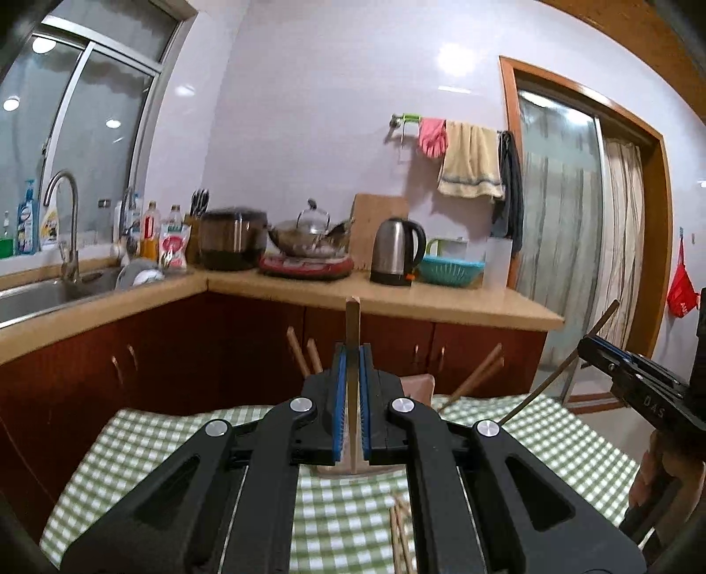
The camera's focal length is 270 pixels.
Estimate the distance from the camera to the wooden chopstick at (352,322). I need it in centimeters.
11
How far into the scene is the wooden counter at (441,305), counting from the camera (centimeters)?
72
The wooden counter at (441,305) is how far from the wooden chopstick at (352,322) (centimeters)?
66
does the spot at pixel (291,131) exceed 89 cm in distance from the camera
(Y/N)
Y
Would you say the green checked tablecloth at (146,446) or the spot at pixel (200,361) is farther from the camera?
spot at pixel (200,361)
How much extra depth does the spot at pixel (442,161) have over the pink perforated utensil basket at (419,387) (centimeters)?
72
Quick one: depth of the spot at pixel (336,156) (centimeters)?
125
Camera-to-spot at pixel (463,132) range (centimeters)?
104
